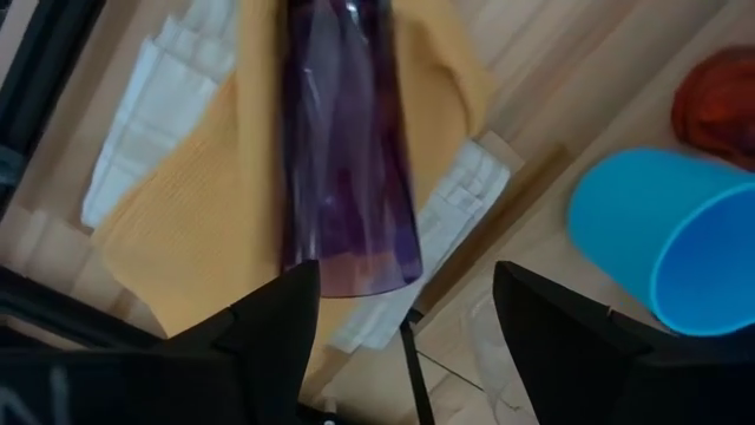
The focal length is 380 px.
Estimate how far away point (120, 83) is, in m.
0.249
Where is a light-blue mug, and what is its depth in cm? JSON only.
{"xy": [662, 208], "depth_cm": 18.6}
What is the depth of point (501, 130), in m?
0.289
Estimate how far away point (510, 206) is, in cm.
31.3
